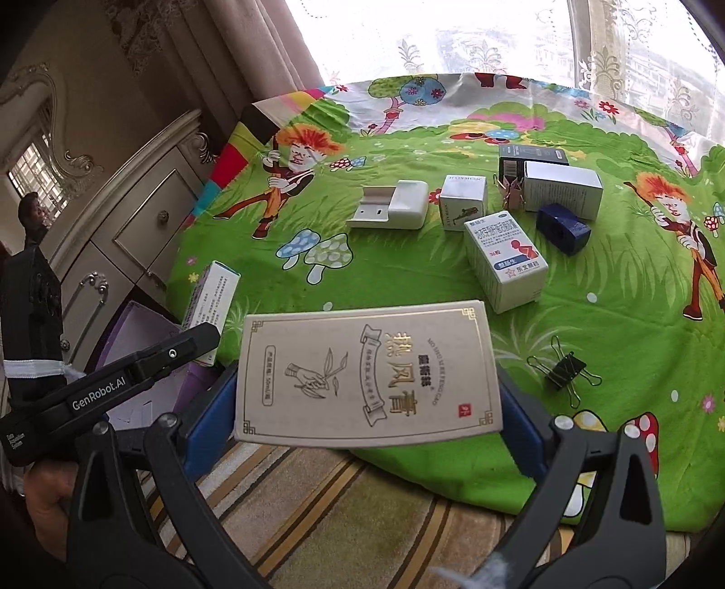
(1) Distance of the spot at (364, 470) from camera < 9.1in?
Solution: yes
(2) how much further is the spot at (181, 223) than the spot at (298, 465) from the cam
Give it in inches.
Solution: 14.4
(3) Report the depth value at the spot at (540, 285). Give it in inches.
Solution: 6.9
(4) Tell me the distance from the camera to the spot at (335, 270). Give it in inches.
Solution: 10.6
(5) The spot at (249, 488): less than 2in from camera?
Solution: no
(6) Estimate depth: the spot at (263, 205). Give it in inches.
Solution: 15.5
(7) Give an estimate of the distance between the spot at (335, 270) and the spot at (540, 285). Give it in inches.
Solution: 7.2
